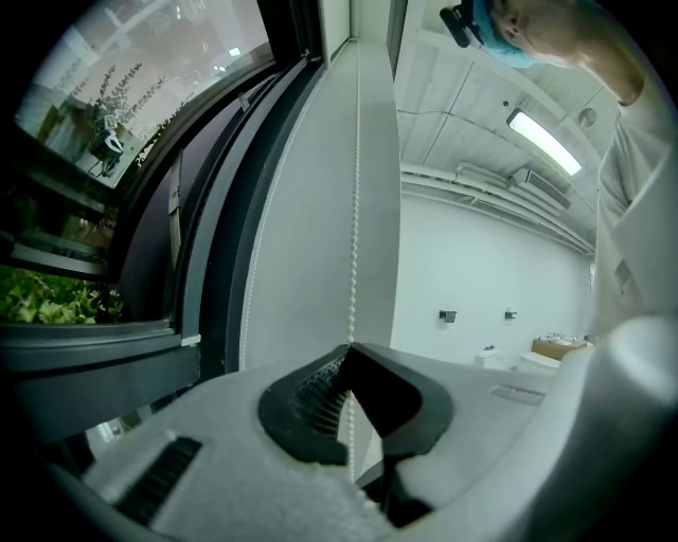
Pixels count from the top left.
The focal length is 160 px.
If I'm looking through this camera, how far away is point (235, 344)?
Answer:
~19.8 cm
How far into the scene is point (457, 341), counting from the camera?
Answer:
~152.6 cm
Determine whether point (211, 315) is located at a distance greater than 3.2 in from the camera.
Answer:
yes
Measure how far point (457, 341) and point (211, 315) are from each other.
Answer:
~216.1 cm
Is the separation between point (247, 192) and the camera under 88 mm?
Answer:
no
